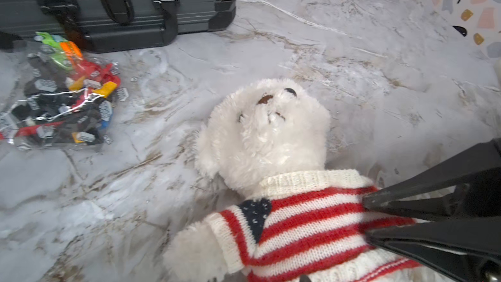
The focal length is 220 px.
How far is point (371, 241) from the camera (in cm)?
15.4
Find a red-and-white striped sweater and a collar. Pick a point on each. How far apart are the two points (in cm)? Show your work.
Red-and-white striped sweater: at (292, 231), depth ≈ 15.7 cm
Collar: at (299, 182), depth ≈ 17.3 cm
Gap in the image plane ≈ 3.3 cm
Depth gap = 17.3 - 15.7 = 1.6 cm
Total distance = sqrt(gap in the image plane^2 + depth gap^2) = sqrt(3.3^2 + 1.6^2) = 3.7 cm
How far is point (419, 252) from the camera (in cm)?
14.6
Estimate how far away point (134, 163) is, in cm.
24.7
